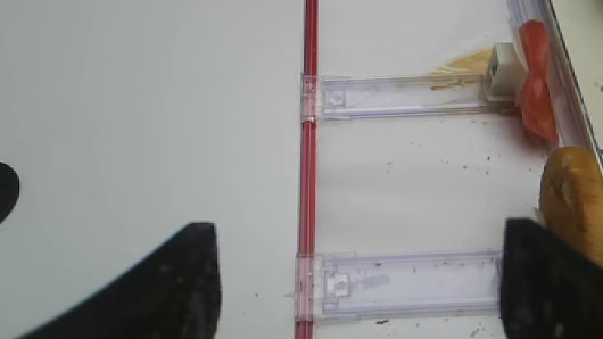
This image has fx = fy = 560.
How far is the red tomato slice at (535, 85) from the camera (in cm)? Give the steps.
Actual size ≈ 8.0 cm
Edges: (529, 21), (540, 136)
Size in the image = √((540 − 529)² + (136 − 21)²) = 116 px
Depth = focal length × actual size ÷ size in the image = 560 × 8.0 ÷ 116 = 38.6 cm
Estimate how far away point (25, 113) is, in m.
0.413
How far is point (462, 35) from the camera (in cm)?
44.1
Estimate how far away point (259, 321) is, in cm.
32.4
